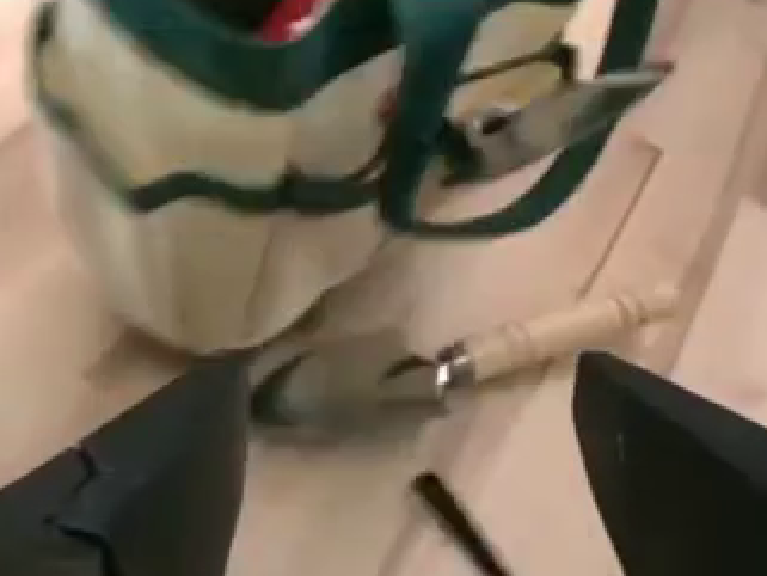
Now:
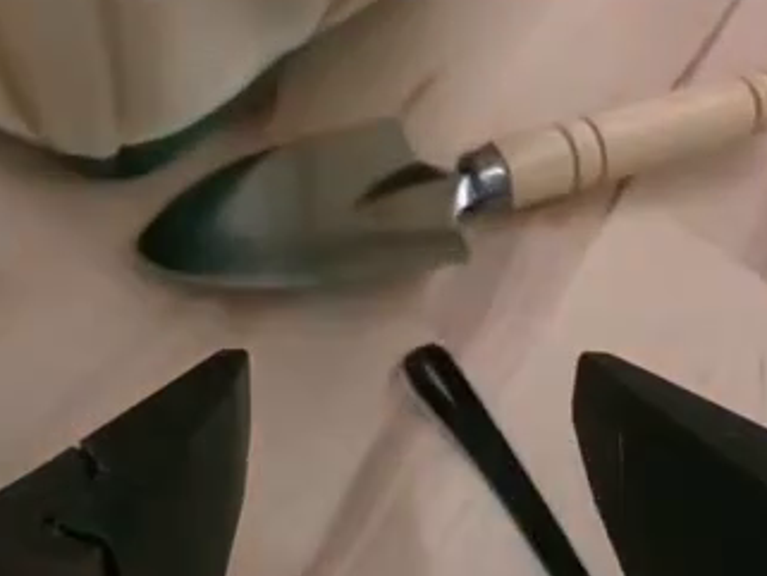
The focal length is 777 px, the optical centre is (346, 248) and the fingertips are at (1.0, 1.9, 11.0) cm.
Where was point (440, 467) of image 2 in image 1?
[439, 555]
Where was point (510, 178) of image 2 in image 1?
[472, 362]
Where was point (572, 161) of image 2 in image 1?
[511, 350]
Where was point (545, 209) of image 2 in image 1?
[497, 381]
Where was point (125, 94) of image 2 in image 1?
[243, 321]
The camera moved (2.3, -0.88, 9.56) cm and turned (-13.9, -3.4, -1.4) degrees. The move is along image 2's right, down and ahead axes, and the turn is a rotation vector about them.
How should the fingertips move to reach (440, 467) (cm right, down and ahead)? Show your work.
Match in image 1: (439, 555)
Lens distortion: small
Corrected for the turn = (439, 555) rotated by (13.9, 3.4, 1.4) degrees = (474, 357)
Parallax in y = 357 − 467 = -110 px
Pixels from centre = 357 − 248 = 109 px
Depth = (focal length × move down − pixels from centre × move ahead) ÷ parallax = (777 × (-0.88) − 109 × 9.56) ÷ (-110) = (-683.76 − 1042.04) ÷ (-110) = -1725.8 ÷ (-110) = 15.7 cm
Right of the camera = (x − centre x) × depth ÷ focal length = (440 − 346) × 15.7 ÷ 777 = 1.9 cm
Down from the camera = (y − centre y) × depth ÷ focal length = (467 − 248) × 15.7 ÷ 777 = 4.4 cm
From the fingertips = (right, down, depth) − fingertips = (1.9, 4.4, 15.7) − (1.0, 1.9, 11.0) = (0.9, 2.5, 4.7) cm
Between the fingers? no
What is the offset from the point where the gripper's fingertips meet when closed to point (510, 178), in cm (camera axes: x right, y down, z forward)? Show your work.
Match in image 1: (472, 362)
Lens distortion: small
Corrected for the turn = (472, 362) rotated by (13.9, 3.4, 1.4) degrees = (519, 176)
Parallax in x = 519 − 510 = 9 px, too small to triangulate
Estimated depth ≈ 17.8 cm
Right of the camera = (x − centre x) × depth ÷ focal length = (510 − 346) × 17.8 ÷ 777 = 3.8 cm
Down from the camera = (y − centre y) × depth ÷ focal length = (178 − 248) × 17.8 ÷ 777 = -1.6 cm
From the fingertips = (right, down, depth) − fingertips = (3.8, -1.6, 17.8) − (1.0, 1.9, 11.0) = (2.8, -3.5, 6.8) cm
Between the fingers? no
